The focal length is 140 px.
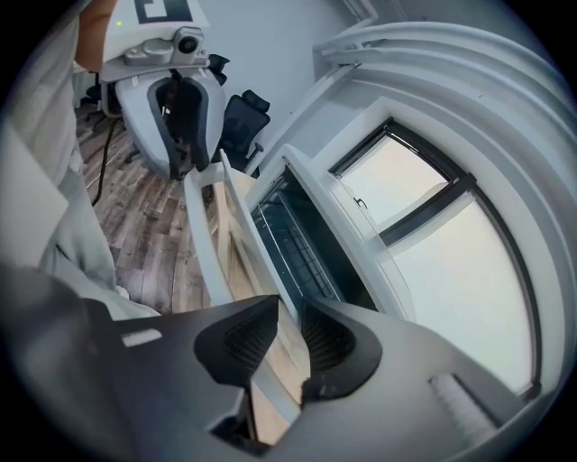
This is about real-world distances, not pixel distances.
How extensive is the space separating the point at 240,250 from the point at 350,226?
26.5 centimetres

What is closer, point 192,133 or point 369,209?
point 192,133

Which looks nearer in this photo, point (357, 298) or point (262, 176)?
point (357, 298)

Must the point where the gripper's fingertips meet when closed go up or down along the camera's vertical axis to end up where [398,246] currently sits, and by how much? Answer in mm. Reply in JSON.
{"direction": "down", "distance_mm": 81}

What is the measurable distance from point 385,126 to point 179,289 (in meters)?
2.175

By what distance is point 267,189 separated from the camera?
258mm

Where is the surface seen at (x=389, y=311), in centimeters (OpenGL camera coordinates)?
(12.3, -10.4, -13.3)

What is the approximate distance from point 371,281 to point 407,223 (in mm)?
981

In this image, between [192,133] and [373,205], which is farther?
[373,205]

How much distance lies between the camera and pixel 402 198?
2.949 ft

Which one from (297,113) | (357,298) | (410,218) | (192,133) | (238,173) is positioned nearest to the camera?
(192,133)

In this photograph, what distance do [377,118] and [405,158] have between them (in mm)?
474

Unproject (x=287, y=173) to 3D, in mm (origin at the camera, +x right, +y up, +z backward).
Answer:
(-7, 103, -240)

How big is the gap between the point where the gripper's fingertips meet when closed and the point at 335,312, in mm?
50

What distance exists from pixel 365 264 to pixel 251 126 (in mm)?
1775

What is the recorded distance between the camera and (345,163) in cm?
126.3

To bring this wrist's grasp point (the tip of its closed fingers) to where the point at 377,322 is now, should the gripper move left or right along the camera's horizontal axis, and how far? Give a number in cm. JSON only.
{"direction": "right", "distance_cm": 4.8}

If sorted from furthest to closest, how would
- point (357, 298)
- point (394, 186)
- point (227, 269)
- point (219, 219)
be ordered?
1. point (394, 186)
2. point (219, 219)
3. point (227, 269)
4. point (357, 298)

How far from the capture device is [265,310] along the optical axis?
84 millimetres

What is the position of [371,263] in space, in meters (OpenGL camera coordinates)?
(0.098, -0.041, -0.148)

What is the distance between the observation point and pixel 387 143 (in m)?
1.017

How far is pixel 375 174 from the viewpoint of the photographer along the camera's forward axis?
109.5 cm

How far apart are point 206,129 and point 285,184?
18.8 cm

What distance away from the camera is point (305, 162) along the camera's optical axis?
20.1 centimetres

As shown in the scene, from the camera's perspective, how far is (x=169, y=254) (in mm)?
748

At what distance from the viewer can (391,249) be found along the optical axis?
2.921 ft

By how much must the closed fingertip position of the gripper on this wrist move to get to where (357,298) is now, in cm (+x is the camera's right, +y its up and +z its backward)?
(11.7, -6.2, -9.1)
